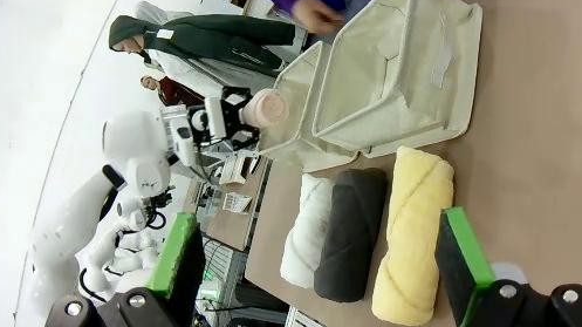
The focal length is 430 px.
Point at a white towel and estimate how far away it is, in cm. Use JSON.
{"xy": [301, 254], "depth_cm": 74.3}
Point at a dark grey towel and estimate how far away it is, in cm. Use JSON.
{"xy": [358, 195], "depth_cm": 65.3}
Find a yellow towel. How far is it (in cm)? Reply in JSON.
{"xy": [405, 286], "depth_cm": 46.5}
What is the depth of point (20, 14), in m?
4.549
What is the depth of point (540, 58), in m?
0.476
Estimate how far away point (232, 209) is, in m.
2.338
